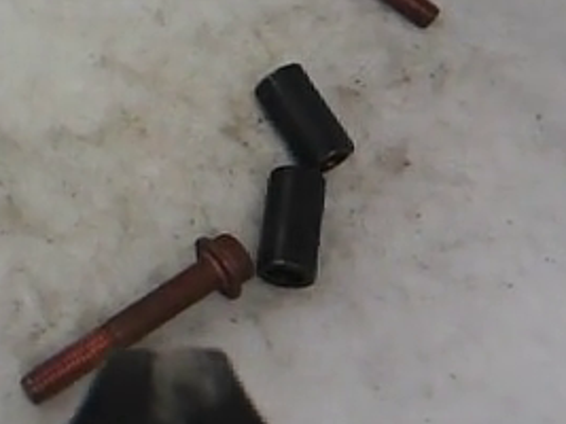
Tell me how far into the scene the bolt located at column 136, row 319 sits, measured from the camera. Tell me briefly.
The camera sees the bolt located at column 136, row 319 at a depth of 29.6 centimetres.
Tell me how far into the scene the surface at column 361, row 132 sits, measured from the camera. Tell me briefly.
The camera sees the surface at column 361, row 132 at a depth of 35.4 centimetres.
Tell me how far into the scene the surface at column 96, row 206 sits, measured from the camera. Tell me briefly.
The camera sees the surface at column 96, row 206 at a depth of 31.3 centimetres.
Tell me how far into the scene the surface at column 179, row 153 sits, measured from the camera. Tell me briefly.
The camera sees the surface at column 179, row 153 at a depth of 33.0 centimetres.
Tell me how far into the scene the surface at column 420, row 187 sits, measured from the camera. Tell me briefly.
The camera sees the surface at column 420, row 187 at a depth of 35.3 centimetres.
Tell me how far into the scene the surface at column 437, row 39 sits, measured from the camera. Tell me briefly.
The camera sees the surface at column 437, row 39 at a depth of 37.9 centimetres.
